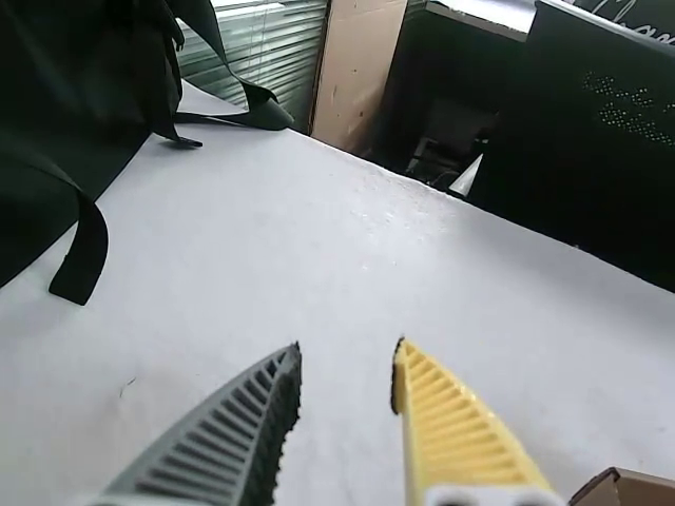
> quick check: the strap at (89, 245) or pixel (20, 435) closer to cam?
It's pixel (20, 435).
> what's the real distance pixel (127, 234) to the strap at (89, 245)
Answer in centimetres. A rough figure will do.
It's about 4 centimetres.
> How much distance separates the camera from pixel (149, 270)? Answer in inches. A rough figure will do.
The camera is 13 inches from pixel (149, 270).
